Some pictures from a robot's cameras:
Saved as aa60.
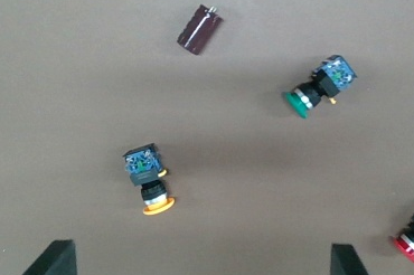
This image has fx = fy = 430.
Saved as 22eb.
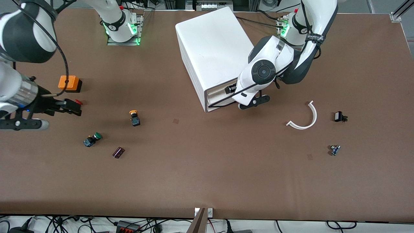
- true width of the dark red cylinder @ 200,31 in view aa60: 33 mm.
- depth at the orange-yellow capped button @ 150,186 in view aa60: 513 mm.
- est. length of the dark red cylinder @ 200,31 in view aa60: 53 mm.
